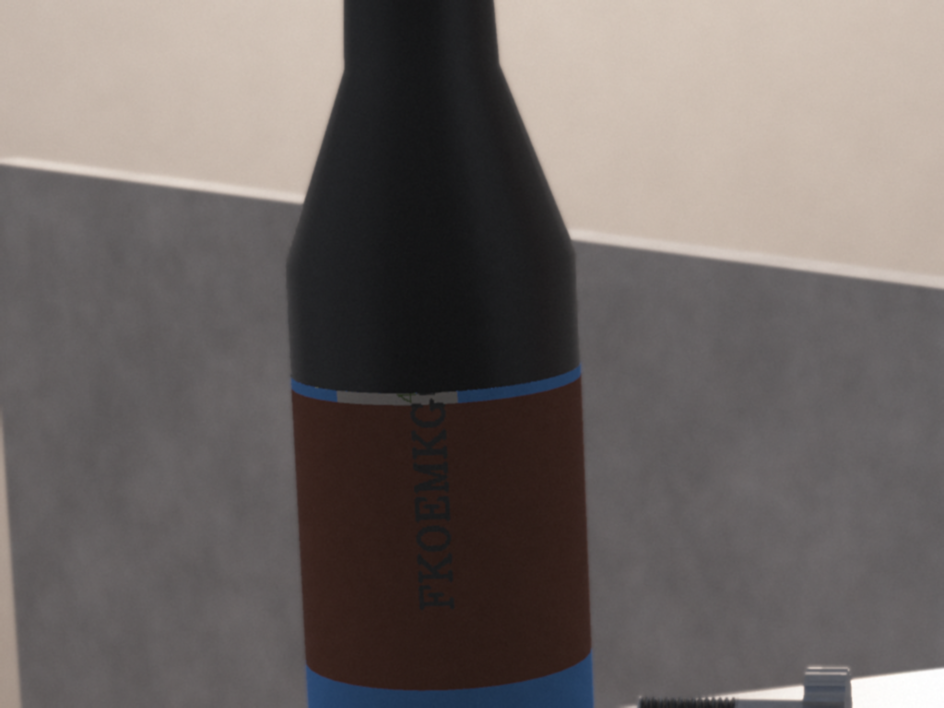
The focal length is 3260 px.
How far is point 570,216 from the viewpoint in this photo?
11.831 ft

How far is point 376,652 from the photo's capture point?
25.83 inches

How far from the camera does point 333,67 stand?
353.6 centimetres

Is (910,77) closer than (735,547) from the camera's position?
No

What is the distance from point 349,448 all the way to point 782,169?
301.9cm

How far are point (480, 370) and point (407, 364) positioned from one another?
0.048ft

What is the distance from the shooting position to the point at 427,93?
2.123ft

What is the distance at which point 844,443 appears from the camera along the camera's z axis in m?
1.203

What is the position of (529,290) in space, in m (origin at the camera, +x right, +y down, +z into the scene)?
(0.011, -0.013, 0.648)

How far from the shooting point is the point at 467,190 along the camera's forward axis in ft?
2.115

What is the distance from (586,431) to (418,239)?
2.284 ft

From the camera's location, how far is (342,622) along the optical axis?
2.166ft

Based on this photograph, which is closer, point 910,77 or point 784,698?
point 784,698

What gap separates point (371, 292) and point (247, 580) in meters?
0.943

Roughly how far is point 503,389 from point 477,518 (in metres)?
0.026

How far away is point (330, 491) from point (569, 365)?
5.5 cm

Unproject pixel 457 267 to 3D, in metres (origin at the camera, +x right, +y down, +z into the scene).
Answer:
(-0.003, -0.017, 0.641)

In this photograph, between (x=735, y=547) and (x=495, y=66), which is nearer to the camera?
(x=495, y=66)

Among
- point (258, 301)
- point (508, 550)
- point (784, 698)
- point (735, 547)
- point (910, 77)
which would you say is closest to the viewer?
point (508, 550)

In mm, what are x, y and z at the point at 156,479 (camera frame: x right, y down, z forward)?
(-158, 63, 1636)

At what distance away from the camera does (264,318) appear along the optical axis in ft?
5.020

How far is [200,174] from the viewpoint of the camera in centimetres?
353.0

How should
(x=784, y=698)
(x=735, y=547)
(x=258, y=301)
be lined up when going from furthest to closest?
(x=258, y=301) > (x=735, y=547) > (x=784, y=698)
